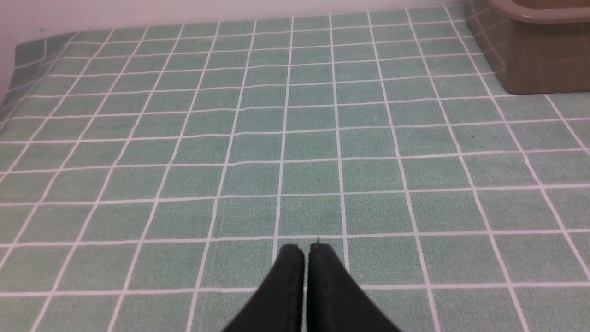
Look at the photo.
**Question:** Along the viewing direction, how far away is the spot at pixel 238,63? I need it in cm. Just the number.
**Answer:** 47.5

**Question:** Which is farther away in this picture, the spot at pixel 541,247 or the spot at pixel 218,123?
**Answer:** spot at pixel 218,123

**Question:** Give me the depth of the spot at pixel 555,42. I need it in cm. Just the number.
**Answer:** 33.4

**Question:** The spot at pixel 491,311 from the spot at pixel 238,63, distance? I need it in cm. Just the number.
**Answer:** 35.8

